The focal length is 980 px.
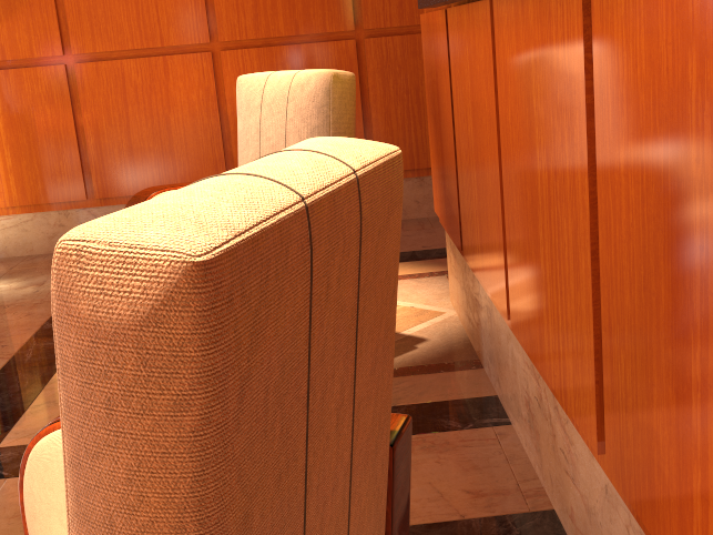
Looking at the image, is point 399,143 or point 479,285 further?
point 399,143

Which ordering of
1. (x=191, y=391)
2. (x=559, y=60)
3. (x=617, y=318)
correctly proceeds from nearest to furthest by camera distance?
1. (x=191, y=391)
2. (x=617, y=318)
3. (x=559, y=60)

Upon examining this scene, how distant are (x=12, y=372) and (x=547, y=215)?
95.4 inches

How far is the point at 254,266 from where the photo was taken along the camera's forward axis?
70cm

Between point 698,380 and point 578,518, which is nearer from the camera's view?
point 698,380

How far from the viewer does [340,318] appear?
926mm

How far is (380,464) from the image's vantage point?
3.81ft

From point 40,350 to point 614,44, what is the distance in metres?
3.03

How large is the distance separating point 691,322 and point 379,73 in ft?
15.0

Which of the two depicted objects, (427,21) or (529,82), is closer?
(529,82)

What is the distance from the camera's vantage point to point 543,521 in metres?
2.14

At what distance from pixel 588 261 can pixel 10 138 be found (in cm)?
466

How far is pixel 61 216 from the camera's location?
569 cm

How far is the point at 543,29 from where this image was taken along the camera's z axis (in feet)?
5.54

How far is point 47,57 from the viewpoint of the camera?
5465 millimetres

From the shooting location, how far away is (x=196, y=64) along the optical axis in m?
5.49

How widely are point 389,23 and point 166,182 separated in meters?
1.54

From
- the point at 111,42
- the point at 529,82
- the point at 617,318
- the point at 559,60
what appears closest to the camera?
the point at 617,318

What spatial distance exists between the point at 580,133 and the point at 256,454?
938mm

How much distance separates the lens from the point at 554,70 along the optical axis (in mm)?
1636

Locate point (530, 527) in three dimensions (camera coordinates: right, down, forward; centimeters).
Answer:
(38, 57, 212)

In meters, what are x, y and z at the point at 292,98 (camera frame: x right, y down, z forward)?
(-0.22, -0.58, 3.39)

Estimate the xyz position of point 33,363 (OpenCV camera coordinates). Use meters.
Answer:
(-1.19, 0.35, 3.65)
